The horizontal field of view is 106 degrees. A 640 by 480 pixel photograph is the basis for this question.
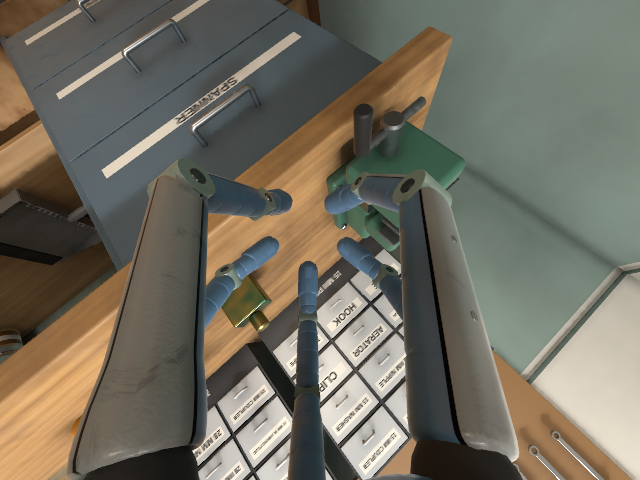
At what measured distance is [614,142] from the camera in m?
0.564

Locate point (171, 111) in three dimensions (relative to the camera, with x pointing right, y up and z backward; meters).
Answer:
(-0.239, 0.207, -0.390)

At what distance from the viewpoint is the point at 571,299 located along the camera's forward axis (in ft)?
2.445

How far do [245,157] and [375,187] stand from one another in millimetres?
282

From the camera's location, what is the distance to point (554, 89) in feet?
1.910

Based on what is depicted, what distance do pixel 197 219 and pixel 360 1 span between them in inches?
43.72

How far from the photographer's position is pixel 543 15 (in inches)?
20.24

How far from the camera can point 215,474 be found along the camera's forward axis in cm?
57.3

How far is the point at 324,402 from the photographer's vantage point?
61.8 cm

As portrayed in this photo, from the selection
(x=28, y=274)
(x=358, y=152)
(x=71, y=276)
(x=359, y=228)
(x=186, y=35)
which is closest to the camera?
(x=358, y=152)

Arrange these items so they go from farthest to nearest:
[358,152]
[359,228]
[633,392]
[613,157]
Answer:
[633,392] > [613,157] > [359,228] > [358,152]

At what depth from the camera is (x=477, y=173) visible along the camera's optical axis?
3.033 feet

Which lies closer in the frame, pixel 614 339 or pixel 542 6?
pixel 542 6

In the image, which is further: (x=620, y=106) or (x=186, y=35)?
(x=620, y=106)

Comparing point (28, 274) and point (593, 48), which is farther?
point (28, 274)

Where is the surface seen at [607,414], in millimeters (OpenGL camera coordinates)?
(772, -468, -650)

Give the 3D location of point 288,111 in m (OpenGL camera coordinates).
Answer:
(-0.046, 0.188, -0.355)

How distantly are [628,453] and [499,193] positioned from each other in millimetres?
777

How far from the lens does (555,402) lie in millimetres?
673

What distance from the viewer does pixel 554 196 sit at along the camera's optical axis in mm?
757

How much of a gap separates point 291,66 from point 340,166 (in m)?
0.197

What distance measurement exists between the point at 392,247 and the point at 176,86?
1.455 feet

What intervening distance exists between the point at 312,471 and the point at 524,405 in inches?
34.85
